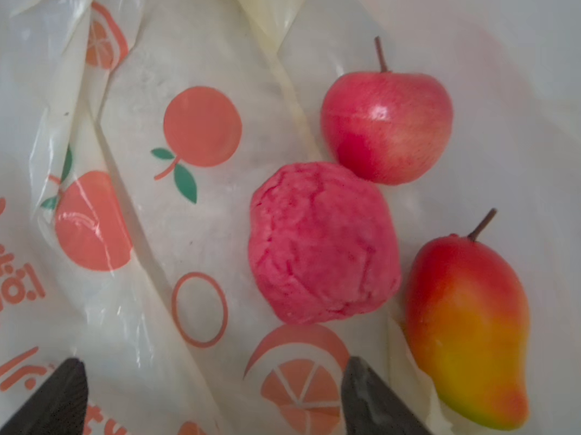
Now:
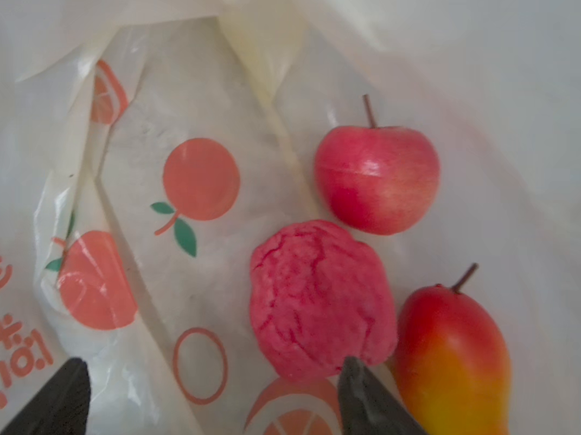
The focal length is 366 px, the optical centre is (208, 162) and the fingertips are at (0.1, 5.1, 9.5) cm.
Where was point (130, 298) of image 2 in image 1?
[127, 241]
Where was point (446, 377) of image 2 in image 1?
[461, 325]
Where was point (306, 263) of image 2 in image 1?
[305, 196]
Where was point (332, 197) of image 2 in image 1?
[339, 146]
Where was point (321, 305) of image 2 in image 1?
[319, 235]
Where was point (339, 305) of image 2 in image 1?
[337, 235]
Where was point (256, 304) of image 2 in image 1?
[254, 241]
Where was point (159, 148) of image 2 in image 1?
[160, 96]
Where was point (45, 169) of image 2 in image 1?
[40, 106]
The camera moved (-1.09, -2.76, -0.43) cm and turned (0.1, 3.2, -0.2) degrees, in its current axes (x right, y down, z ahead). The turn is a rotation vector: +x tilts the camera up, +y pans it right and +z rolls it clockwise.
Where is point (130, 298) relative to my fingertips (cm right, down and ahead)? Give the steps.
Same point in image 1: (127, 241)
Lens distortion: small, but non-square pixels can throw off triangulation
Depth ≈ 18.5 cm
Right of the camera ≈ -3.9 cm
Down from the camera ≈ 6.4 cm
Offset = (right, down, depth) - fingertips = (-3.9, 6.4, 18.5) - (0.1, 5.1, 9.5) = (-4.0, 1.3, 9.0) cm
Between the fingers? no
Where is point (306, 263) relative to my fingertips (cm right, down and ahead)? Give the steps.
Same point in image 1: (305, 196)
Lens distortion: small
Without the rotation = (305, 196) rotated by (-0.1, -3.2, 0.2) degrees = (283, 196)
Parallax in y = 196 - 263 = -67 px
Pixels from centre = 196 - 162 = 34 px
Depth = (focal length · move down - pixels from centre · move ahead) / parallax = (366 · (-2.76) - 34 · (-0.43)) / (-67) = (-1010.16 - (-14.62)) / (-67) = -995.54 / (-67) = 14.9 cm
Right of the camera ≈ 4.0 cm
Down from the camera ≈ 3.9 cm
Offset = (right, down, depth) - fingertips = (4.0, 3.9, 14.9) - (0.1, 5.1, 9.5) = (3.9, -1.2, 5.4) cm
Between the fingers? no
